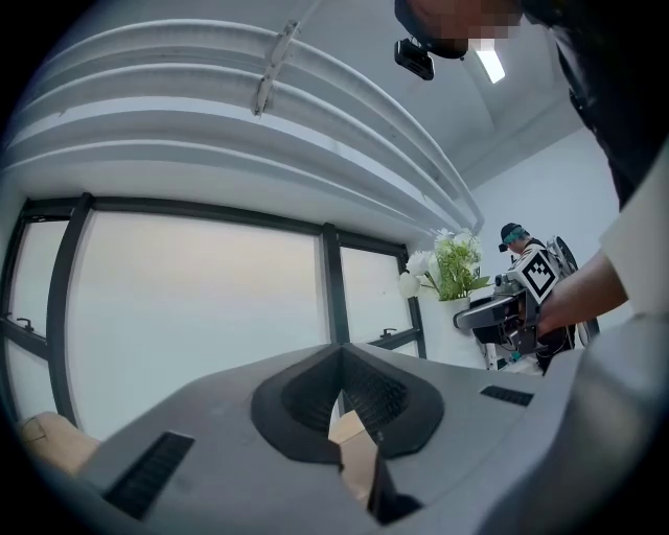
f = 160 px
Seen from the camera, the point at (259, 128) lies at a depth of fifty-six centimetres.
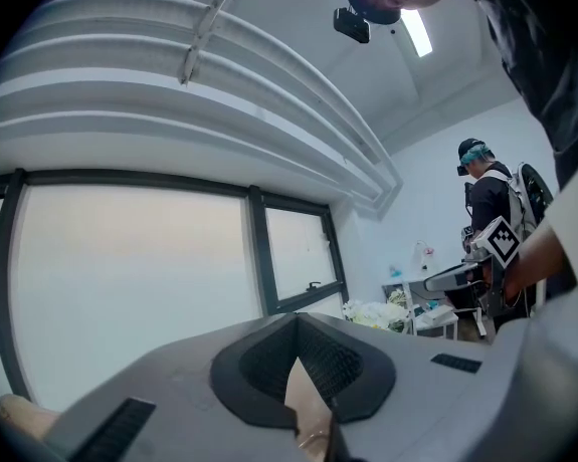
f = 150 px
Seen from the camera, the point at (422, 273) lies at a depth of one hundred thirty-three centimetres.
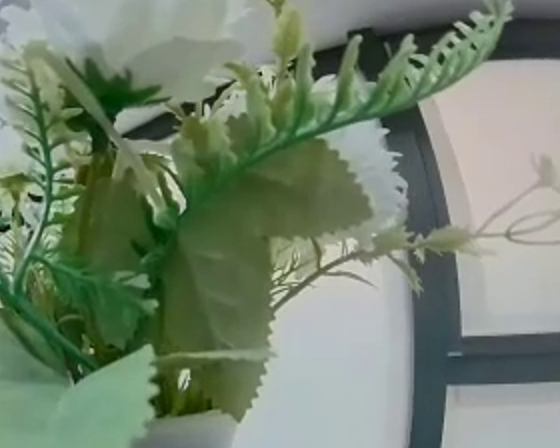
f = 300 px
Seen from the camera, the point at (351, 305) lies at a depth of eighty-one centimetres.
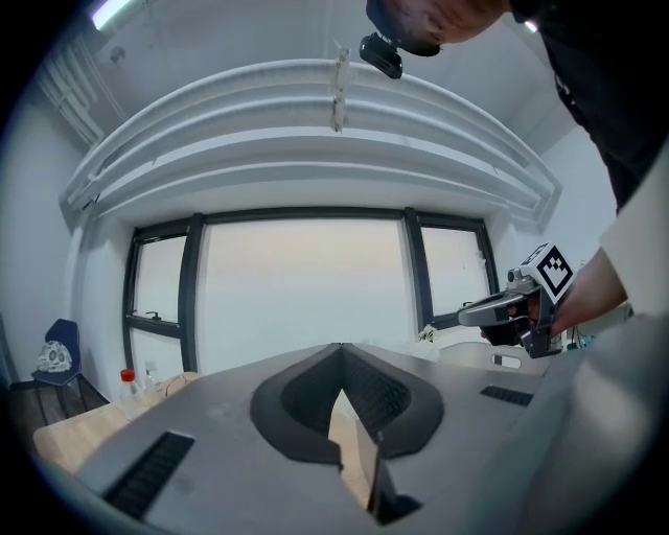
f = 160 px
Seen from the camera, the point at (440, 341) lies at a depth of ninety-seven centimetres.
